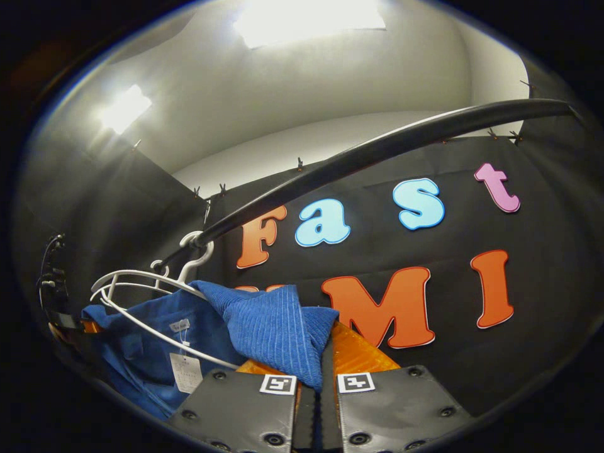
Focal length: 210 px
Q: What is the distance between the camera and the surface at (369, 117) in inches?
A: 63.0 in
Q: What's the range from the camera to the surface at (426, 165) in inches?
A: 27.6 in
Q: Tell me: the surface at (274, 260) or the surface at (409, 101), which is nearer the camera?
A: the surface at (274, 260)
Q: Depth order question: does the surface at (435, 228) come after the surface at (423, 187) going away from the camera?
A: no
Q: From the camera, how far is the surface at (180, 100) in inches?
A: 60.5 in
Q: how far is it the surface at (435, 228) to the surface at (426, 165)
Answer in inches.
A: 13.4 in
